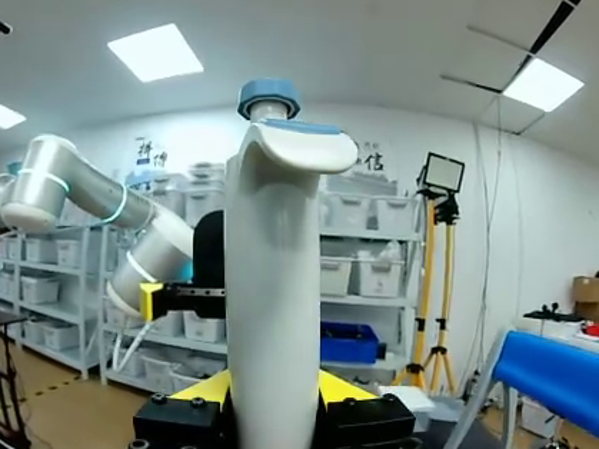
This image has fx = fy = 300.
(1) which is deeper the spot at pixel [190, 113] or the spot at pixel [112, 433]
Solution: I'd go with the spot at pixel [190, 113].
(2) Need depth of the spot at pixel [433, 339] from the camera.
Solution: Roughly 7.2 feet.
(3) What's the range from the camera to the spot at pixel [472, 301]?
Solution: The camera is 7.5 feet from the spot at pixel [472, 301].
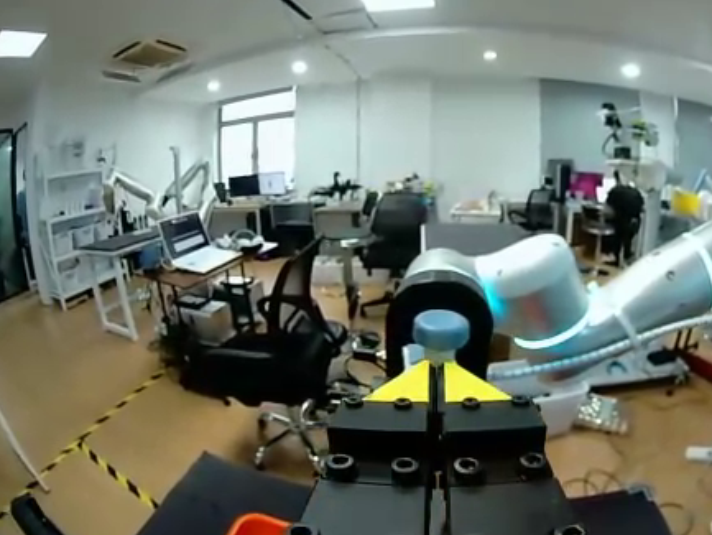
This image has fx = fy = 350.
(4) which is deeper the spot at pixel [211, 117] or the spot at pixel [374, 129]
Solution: I'd go with the spot at pixel [211, 117].
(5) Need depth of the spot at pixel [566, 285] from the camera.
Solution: Roughly 1.0 feet.
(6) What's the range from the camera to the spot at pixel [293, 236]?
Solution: The camera is 16.8 feet from the spot at pixel [293, 236].
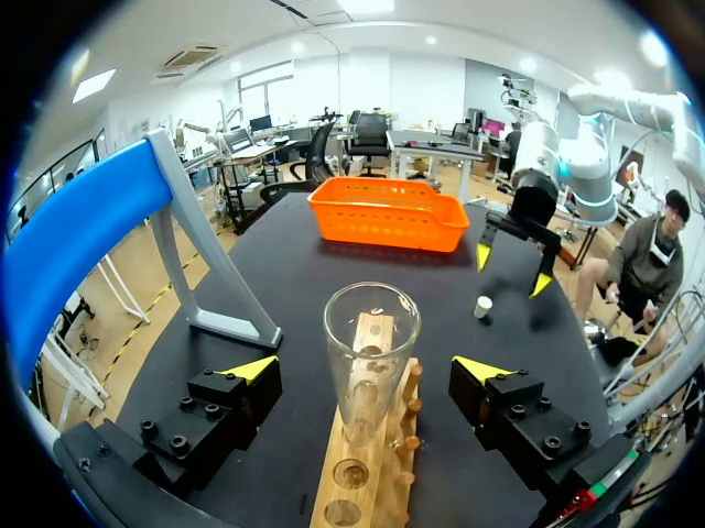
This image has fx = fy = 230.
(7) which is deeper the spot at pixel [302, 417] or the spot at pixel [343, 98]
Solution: I'd go with the spot at pixel [343, 98].
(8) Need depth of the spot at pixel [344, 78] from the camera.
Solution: Roughly 11.8 feet.
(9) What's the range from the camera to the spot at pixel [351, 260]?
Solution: The camera is 1.3 feet from the spot at pixel [351, 260].
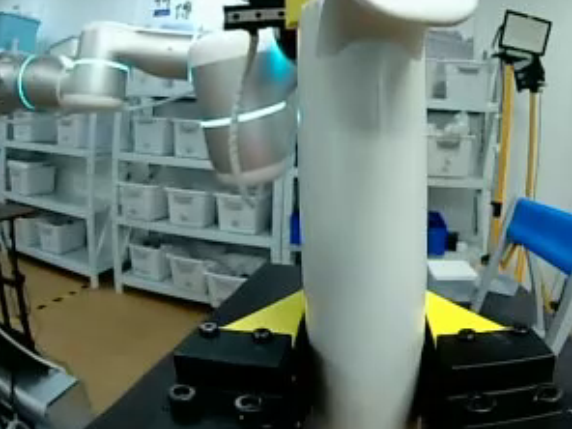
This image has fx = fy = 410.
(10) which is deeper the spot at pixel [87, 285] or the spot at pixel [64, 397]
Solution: I'd go with the spot at pixel [87, 285].
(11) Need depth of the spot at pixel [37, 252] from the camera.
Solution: Roughly 9.5 feet.
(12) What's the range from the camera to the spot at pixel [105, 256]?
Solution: The camera is 9.4 feet from the spot at pixel [105, 256].
